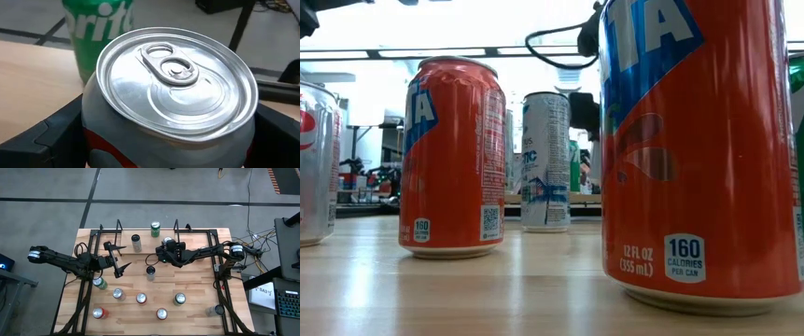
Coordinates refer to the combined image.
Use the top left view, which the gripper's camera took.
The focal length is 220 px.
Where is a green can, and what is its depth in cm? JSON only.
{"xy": [99, 11], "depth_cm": 18.2}
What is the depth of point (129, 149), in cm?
6.7
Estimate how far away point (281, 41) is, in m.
1.88
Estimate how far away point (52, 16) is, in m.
2.03
